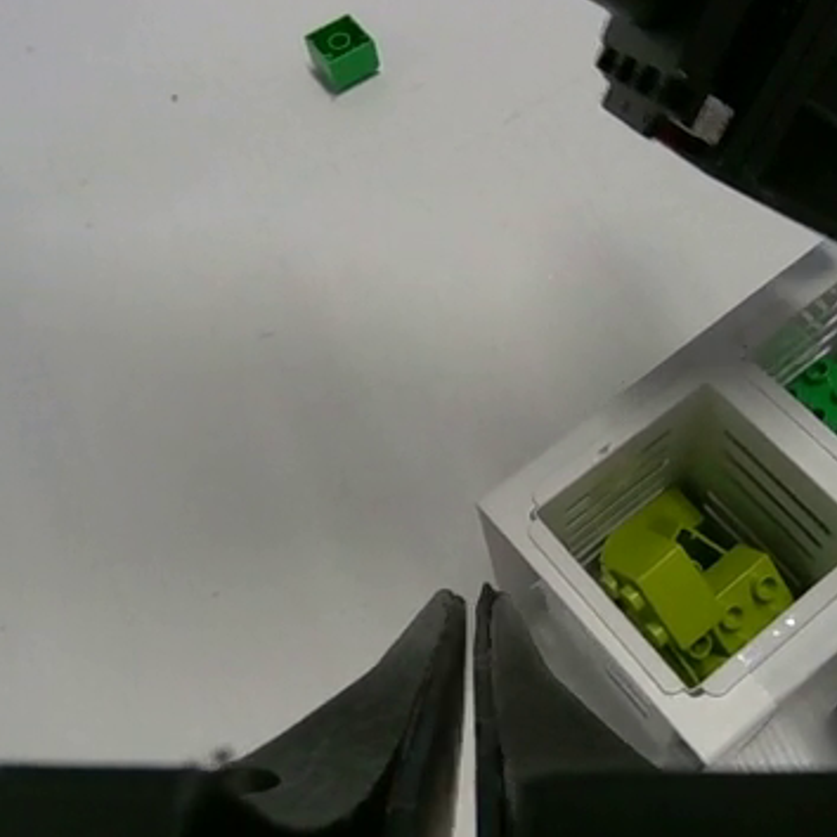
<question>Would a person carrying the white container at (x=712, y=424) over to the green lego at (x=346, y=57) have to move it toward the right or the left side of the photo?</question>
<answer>Left</answer>
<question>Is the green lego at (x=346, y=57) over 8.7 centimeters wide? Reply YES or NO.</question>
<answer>NO</answer>
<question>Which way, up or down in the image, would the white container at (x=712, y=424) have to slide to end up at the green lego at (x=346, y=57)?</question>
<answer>Up</answer>
